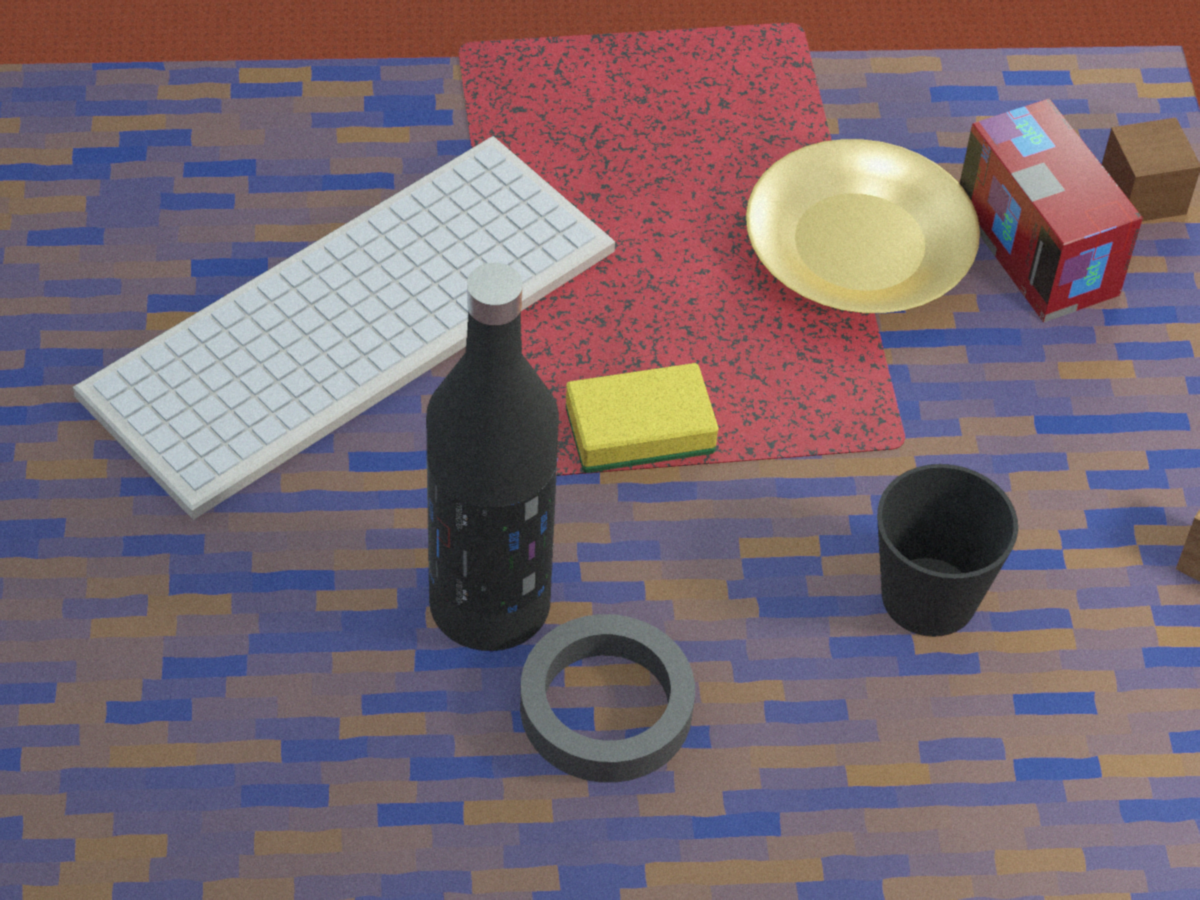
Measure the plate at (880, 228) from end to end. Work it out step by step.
True size ≈ 16.1 cm
Opposite edges: (747, 209), (978, 242)
Size in the image = √((978 − 747)² + (242 − 209)²) = 233 px
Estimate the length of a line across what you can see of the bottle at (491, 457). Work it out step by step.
True size ≈ 7.4 cm
Opposite edges: (427, 457), (556, 457)
Size in the image = 556 − 427 = 129 px
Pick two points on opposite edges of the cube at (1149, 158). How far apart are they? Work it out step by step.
True size ≈ 6.9 cm
Opposite edges: (1143, 122), (1159, 218)
Size in the image = √((1159 − 1143)² + (218 − 122)²) = 97 px
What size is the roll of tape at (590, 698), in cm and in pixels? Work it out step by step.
True size ≈ 10.4 cm
Opposite edges: (520, 698), (694, 698)
Size in the image = 694 − 520 = 174 px
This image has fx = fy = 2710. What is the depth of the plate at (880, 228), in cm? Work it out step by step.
Depth = focal length × true size / size in the image = 2710 × 16.1 / 233 = 187.3 cm
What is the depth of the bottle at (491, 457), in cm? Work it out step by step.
Depth = focal length × true size / size in the image = 2710 × 7.4 / 129 = 155.5 cm
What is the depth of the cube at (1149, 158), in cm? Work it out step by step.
Depth = focal length × true size / size in the image = 2710 × 6.9 / 97 = 192.8 cm
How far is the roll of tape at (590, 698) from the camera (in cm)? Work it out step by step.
Depth = focal length × true size / size in the image = 2710 × 10.4 / 174 = 162.0 cm
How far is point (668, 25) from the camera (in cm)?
310.8
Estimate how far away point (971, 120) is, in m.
1.968
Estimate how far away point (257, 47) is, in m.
3.059
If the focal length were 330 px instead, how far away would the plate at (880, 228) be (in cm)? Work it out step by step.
Depth = focal length × true size / size in the image = 330 × 16.1 / 233 = 22.8 cm
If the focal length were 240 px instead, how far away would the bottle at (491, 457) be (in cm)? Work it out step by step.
Depth = focal length × true size / size in the image = 240 × 7.4 / 129 = 13.8 cm
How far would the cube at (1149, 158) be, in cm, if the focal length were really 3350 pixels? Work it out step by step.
Depth = focal length × true size / size in the image = 3350 × 6.9 / 97 = 238.3 cm
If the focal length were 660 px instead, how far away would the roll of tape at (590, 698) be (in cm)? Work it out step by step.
Depth = focal length × true size / size in the image = 660 × 10.4 / 174 = 39.4 cm
